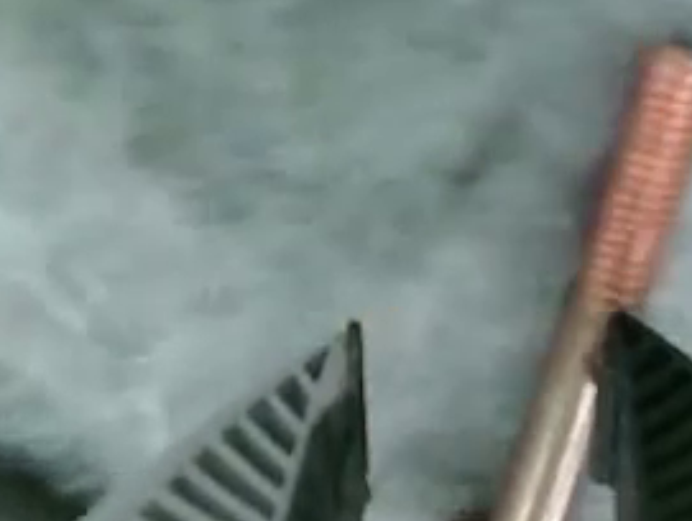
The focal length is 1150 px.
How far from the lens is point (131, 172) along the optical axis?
13.2 centimetres

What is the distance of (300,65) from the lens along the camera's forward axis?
4.85 inches

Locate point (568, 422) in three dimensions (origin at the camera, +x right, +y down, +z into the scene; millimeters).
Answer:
(26, 19, 134)

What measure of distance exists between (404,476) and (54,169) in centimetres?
5.6

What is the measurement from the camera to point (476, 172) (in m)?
0.126

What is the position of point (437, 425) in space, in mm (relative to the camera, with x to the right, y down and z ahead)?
(11, 20, 142)

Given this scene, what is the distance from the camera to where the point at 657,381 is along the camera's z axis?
0.372 feet

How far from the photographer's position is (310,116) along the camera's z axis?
0.126 meters

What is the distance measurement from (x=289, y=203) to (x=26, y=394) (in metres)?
0.043

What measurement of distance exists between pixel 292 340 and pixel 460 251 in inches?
0.93

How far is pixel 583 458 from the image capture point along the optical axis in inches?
5.36

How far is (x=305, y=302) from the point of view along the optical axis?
0.136 meters

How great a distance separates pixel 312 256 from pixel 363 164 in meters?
0.013

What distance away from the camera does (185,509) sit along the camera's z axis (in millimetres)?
101

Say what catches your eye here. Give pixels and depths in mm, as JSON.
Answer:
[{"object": "bolt", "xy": [629, 192], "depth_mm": 121}]
